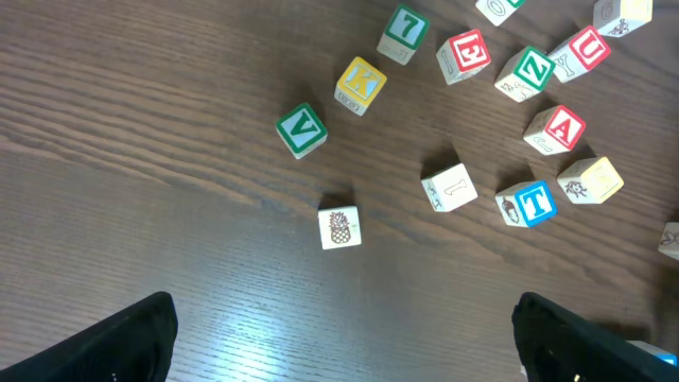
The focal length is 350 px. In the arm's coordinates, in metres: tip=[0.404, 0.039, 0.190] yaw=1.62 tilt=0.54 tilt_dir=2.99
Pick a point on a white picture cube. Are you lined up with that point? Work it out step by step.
White picture cube: at (449, 186)
Going straight down, the gripper lands at: (311, 247)
Gap right in the image: about 0.107 m
Gap up in the image: about 0.052 m
Image right, in the arm's axes = (cos(yaw), sin(yaw)) = (cos(1.62), sin(1.62)) = (-0.049, 0.999)
Image up, in the arm's axes = (-sin(yaw), cos(yaw)) = (-0.999, -0.049)
Move = gap right * image right + gap up * image up = 0.107 * (-0.049, 0.999) + 0.052 * (-0.999, -0.049) = (-0.057, 0.104) m
Target = tip + move = (0.404, 0.039) + (-0.057, 0.104) = (0.347, 0.143) m
Length of the move = sqrt((-0.057)^2 + 0.104^2) = 0.119 m
Lined up (within 0.02 m)? 0.119 >= 0.02, so no
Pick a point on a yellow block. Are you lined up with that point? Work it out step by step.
Yellow block: at (602, 179)
Going straight down, the gripper lands at: (311, 247)
Gap right in the image: about 0.241 m
Gap up in the image: about 0.059 m
Image right, in the arm's axes = (cos(yaw), sin(yaw)) = (cos(1.62), sin(1.62)) = (-0.049, 0.999)
Image up, in the arm's axes = (-sin(yaw), cos(yaw)) = (-0.999, -0.049)
Move = gap right * image right + gap up * image up = 0.241 * (-0.049, 0.999) + 0.059 * (-0.999, -0.049) = (-0.071, 0.238) m
Target = tip + move = (0.404, 0.039) + (-0.071, 0.238) = (0.333, 0.277) m
Length of the move = sqrt((-0.071)^2 + 0.238^2) = 0.248 m
Lined up (within 0.02 m)? 0.248 >= 0.02, so no
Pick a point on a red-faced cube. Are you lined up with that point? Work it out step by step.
Red-faced cube: at (463, 56)
Going straight down, the gripper lands at: (311, 247)
Gap right in the image: about 0.119 m
Gap up in the image: about 0.157 m
Image right, in the arm's axes = (cos(yaw), sin(yaw)) = (cos(1.62), sin(1.62)) = (-0.049, 0.999)
Image up, in the arm's axes = (-sin(yaw), cos(yaw)) = (-0.999, -0.049)
Move = gap right * image right + gap up * image up = 0.119 * (-0.049, 0.999) + 0.157 * (-0.999, -0.049) = (-0.163, 0.111) m
Target = tip + move = (0.404, 0.039) + (-0.163, 0.111) = (0.241, 0.150) m
Length of the move = sqrt((-0.163)^2 + 0.111^2) = 0.197 m
Lined up (within 0.02 m)? 0.197 >= 0.02, so no
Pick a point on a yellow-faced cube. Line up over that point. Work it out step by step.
Yellow-faced cube: at (362, 83)
Going straight down, the gripper lands at: (311, 247)
Gap right in the image: about 0.036 m
Gap up in the image: about 0.130 m
Image right, in the arm's axes = (cos(yaw), sin(yaw)) = (cos(1.62), sin(1.62)) = (-0.049, 0.999)
Image up, in the arm's axes = (-sin(yaw), cos(yaw)) = (-0.999, -0.049)
Move = gap right * image right + gap up * image up = 0.036 * (-0.049, 0.999) + 0.130 * (-0.999, -0.049) = (-0.132, 0.030) m
Target = tip + move = (0.404, 0.039) + (-0.132, 0.030) = (0.272, 0.069) m
Length of the move = sqrt((-0.132)^2 + 0.030^2) = 0.135 m
Lined up before moving (within 0.02 m)? 0.135 >= 0.02, so no
